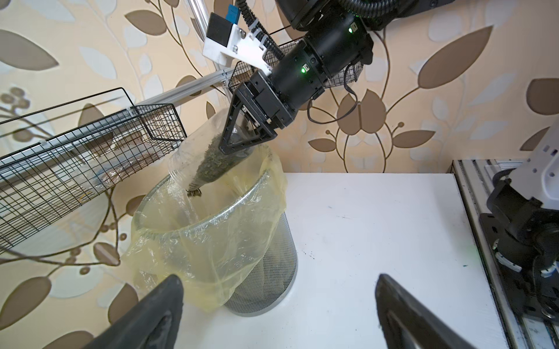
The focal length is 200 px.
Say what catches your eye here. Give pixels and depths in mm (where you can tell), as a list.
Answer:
- tilted glass jar (187, 155)
- lined bin (272, 281): 396 mm

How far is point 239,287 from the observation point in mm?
370

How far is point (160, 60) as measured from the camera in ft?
1.88

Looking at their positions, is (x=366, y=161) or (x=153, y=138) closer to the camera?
(x=153, y=138)

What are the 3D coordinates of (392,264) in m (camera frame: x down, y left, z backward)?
(0.177, -0.238, -0.412)

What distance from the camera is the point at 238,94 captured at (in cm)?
22.0

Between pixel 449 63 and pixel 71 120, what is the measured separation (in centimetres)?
87.8

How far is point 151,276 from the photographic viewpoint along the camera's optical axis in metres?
0.28

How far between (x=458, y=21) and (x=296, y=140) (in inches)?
20.99

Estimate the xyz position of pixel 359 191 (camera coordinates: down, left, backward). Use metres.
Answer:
(0.051, -0.251, -0.610)

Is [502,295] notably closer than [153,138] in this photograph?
Yes

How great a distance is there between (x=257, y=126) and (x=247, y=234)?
144mm

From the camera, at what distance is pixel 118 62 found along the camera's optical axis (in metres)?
0.49

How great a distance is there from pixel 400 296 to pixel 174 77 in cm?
73.2

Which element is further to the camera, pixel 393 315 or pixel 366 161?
pixel 366 161

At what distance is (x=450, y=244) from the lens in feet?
1.34

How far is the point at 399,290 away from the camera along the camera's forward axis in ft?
0.26

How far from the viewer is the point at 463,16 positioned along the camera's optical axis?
429mm
